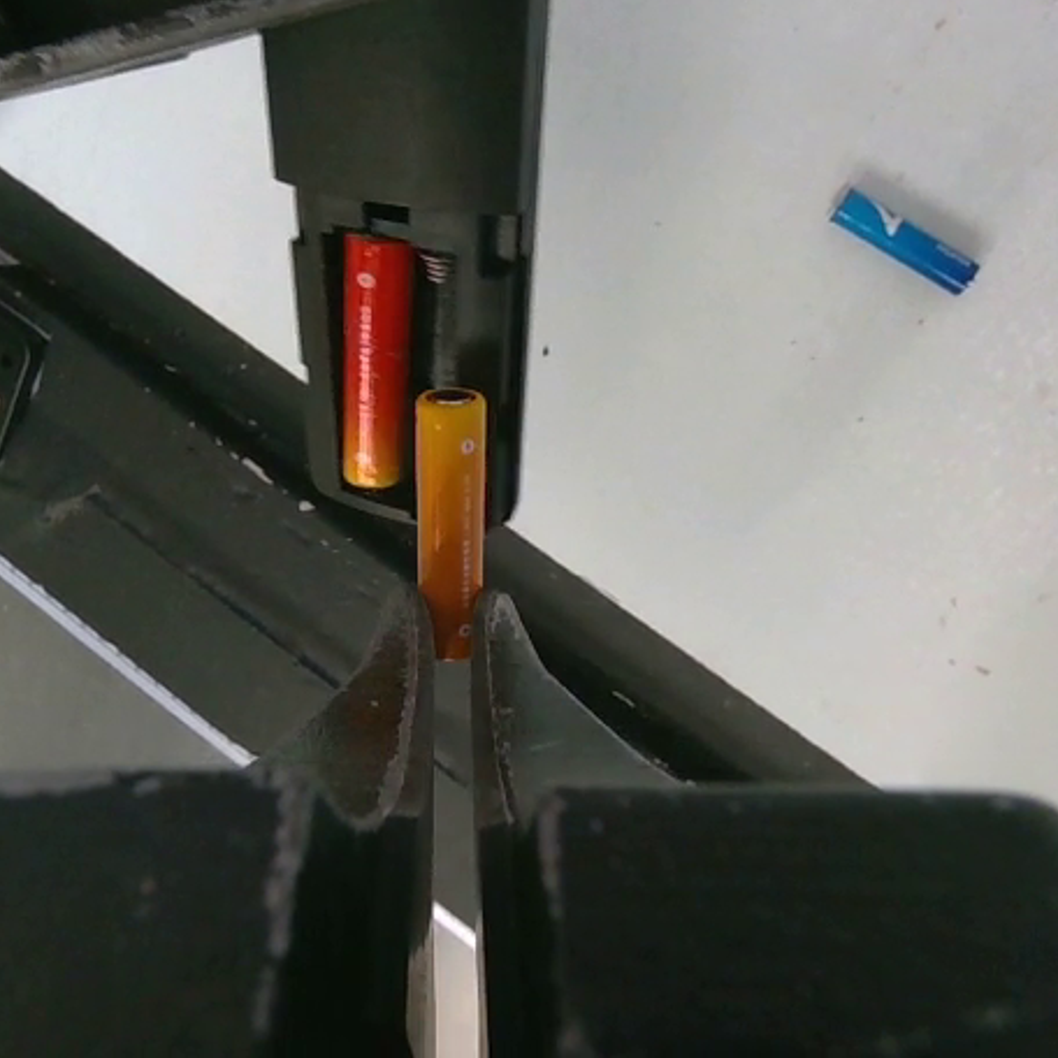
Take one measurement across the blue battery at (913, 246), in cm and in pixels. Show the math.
Real size: about 4.4 cm
Edge pixels: (839, 202), (972, 282)
Size in pixels = sqrt((972 - 839)^2 + (282 - 202)^2) = 155 px
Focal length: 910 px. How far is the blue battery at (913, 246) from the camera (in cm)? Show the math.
Depth = focal length * real size / size in pixels = 910 * 4.4 / 155 = 25.8 cm
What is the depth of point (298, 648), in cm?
37.8
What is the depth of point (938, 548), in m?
0.285
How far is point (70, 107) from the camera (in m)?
0.350
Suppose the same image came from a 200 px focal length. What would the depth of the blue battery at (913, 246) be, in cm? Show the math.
Depth = focal length * real size / size in pixels = 200 * 4.4 / 155 = 5.7 cm
